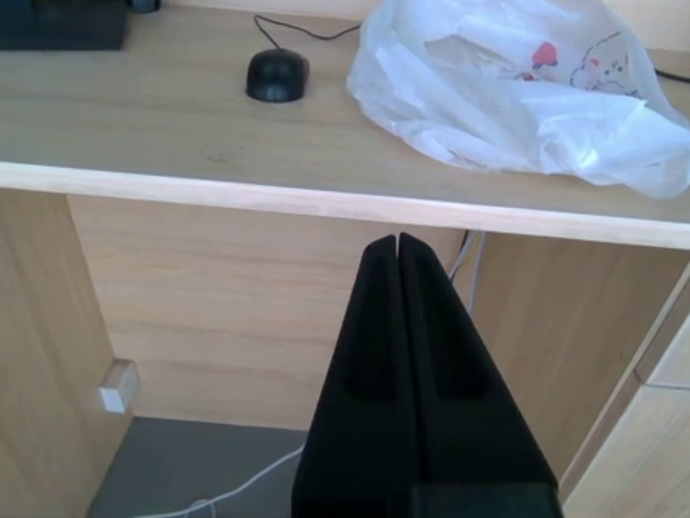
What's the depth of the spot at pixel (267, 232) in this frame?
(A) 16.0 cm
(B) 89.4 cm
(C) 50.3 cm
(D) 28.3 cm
(B)
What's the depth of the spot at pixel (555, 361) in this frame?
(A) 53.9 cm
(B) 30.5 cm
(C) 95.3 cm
(A)
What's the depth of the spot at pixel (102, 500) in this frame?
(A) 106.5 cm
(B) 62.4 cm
(A)
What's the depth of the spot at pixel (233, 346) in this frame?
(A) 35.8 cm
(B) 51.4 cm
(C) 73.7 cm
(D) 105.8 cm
(D)
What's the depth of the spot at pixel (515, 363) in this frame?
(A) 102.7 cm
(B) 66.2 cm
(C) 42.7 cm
(B)
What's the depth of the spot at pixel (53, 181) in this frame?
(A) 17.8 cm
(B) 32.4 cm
(B)
